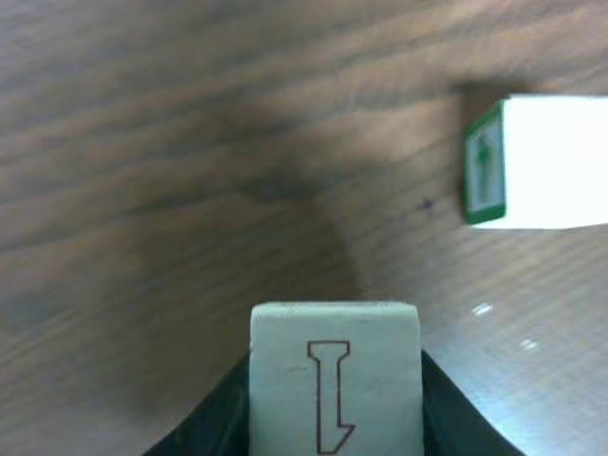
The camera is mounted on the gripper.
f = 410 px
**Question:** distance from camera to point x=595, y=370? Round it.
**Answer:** 12 cm.

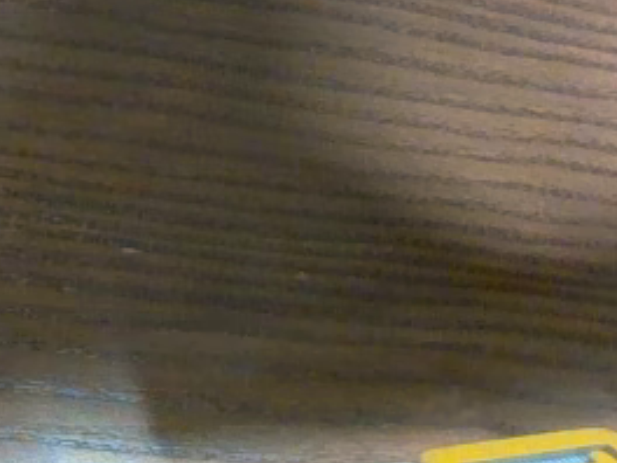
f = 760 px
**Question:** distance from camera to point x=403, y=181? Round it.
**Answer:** 14 cm.

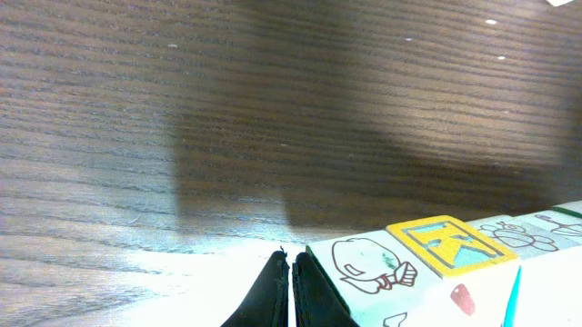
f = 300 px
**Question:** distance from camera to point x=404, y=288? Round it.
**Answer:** 7 cm.

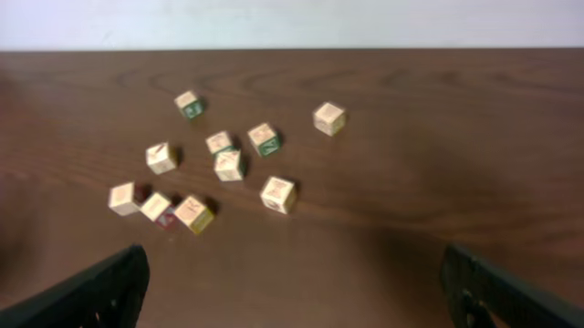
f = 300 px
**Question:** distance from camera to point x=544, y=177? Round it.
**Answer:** 34 cm.

